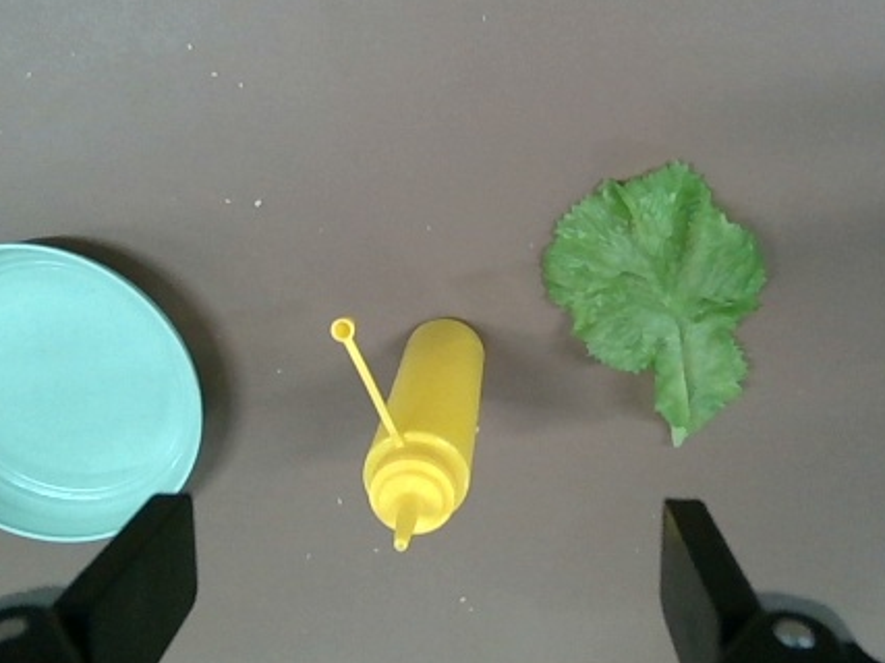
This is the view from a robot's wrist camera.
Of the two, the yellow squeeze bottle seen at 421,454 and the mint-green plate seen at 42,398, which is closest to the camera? The yellow squeeze bottle.
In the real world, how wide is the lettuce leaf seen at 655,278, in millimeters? 143 mm.
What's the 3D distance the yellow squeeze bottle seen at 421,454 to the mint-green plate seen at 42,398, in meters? 0.302 m.
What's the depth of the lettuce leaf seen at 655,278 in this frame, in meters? 0.455 m.
